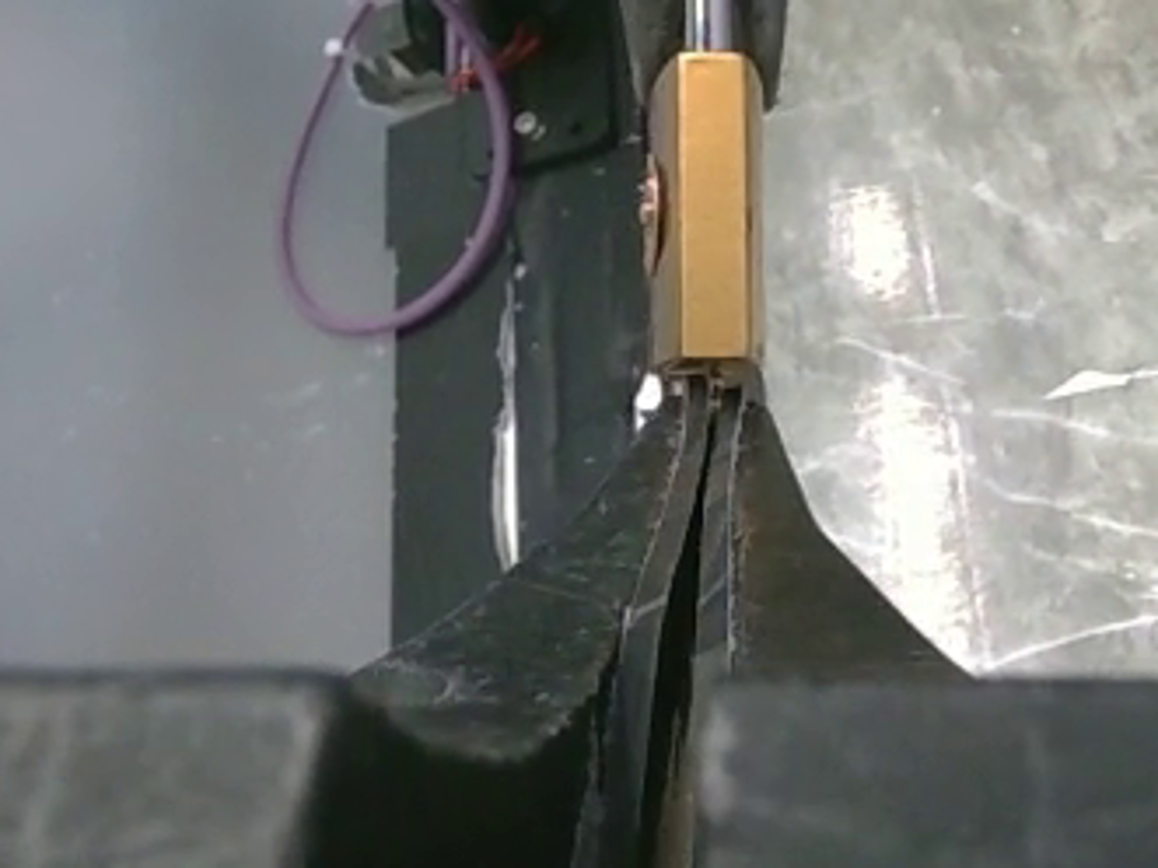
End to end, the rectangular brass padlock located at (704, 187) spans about thirty-two millimetres.
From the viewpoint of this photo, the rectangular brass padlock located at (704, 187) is one hundred thirty-eight millimetres away.
